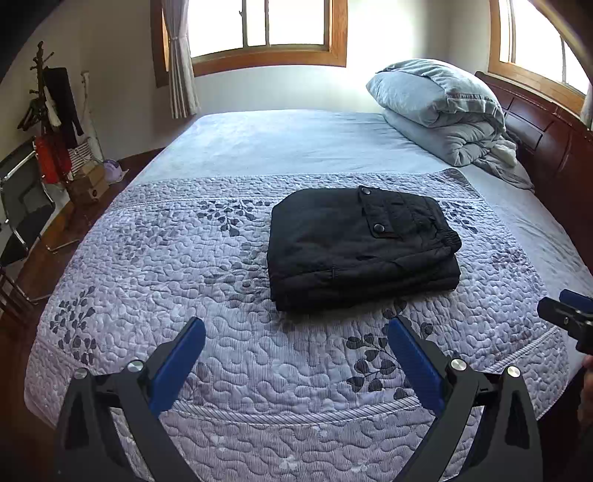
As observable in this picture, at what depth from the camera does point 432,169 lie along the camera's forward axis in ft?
2.307

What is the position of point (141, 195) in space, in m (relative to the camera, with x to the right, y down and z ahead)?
(-0.495, -0.181, 0.594)

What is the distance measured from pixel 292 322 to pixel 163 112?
240.5 centimetres

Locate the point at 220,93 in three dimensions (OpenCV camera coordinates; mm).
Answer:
(-685, -1440, 1615)

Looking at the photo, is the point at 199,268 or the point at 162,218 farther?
the point at 162,218

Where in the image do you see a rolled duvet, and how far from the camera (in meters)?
(441,108), 0.663 meters

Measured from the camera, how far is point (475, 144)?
731 mm

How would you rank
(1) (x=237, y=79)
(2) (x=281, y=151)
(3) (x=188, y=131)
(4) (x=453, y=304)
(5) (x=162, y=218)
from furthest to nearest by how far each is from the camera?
(1) (x=237, y=79), (3) (x=188, y=131), (2) (x=281, y=151), (5) (x=162, y=218), (4) (x=453, y=304)

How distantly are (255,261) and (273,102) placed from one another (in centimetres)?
183.9

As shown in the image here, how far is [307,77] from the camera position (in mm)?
1512

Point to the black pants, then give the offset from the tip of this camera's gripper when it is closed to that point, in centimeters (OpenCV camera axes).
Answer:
(361, 248), offset (9.9, -3.9, 20.1)

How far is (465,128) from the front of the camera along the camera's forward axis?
694 mm

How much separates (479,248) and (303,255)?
0.414 meters

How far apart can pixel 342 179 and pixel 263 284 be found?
0.435m

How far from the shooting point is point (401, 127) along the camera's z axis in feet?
3.173

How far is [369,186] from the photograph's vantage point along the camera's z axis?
2.029ft

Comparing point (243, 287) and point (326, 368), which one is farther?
point (243, 287)

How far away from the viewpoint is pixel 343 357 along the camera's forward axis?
0.275 metres

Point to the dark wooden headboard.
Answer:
(537,126)

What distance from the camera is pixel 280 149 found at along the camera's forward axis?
82.6cm
